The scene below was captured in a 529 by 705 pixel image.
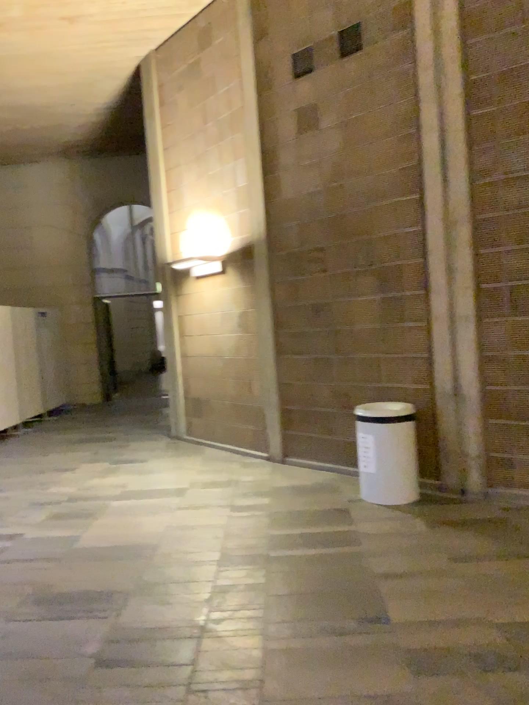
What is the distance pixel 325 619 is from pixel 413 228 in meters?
3.06

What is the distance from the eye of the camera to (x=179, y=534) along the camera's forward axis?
407cm

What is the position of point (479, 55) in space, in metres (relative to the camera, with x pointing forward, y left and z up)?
(4.24, -1.56, 2.09)

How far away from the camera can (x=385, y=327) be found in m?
4.91

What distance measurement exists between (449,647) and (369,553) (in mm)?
1038

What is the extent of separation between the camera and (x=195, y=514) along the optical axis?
175 inches

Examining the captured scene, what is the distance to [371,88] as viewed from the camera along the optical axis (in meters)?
4.87

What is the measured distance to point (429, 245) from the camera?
15.0ft

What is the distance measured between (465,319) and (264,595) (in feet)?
8.22

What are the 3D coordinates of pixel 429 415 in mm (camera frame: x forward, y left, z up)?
(4730, -1339, -572)

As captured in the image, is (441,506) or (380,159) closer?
(441,506)

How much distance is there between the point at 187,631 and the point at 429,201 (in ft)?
11.3

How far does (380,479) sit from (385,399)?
2.42 feet

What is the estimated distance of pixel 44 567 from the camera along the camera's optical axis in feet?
11.9

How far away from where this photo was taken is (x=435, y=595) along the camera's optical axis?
297 centimetres

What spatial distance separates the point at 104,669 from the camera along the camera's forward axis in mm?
2533

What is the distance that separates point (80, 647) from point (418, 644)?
5.03ft

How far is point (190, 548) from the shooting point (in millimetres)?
3814

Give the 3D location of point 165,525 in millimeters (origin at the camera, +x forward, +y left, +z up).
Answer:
(4230, 705, -1304)

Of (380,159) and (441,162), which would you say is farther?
(380,159)
